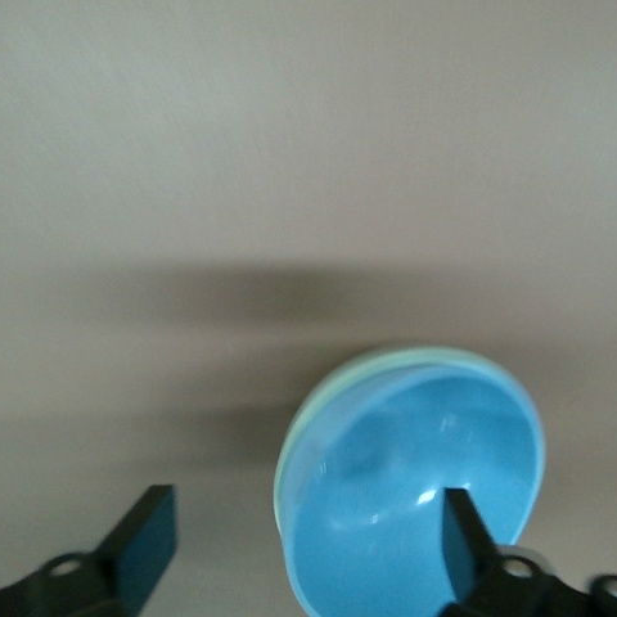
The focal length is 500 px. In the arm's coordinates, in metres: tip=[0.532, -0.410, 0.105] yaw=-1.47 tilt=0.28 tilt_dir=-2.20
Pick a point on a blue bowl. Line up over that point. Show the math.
Blue bowl: pixel (404, 424)
Going straight down, the gripper lands at: (277, 377)
Offset right in the image ≈ 0.055 m
Offset up in the image ≈ -0.011 m
Image right, in the arm's axes = (cos(yaw), sin(yaw)) = (cos(-1.47), sin(-1.47)) = (0.101, -0.995)
Image up, in the arm's axes = (-sin(yaw), cos(yaw)) = (0.995, 0.101)
Move = offset right × image right + offset up × image up = 0.055 × (0.101, -0.995) + (-0.011) × (0.995, 0.101) = (-0.005, -0.056) m
New position = tip + move = (0.532, -0.410) + (-0.005, -0.056) = (0.527, -0.466) m
Distance to move = √((-0.005)² + (-0.056)²) = 0.056 m
Lined up before the move (within 0.02 m)? 0.056 ≥ 0.02, so no
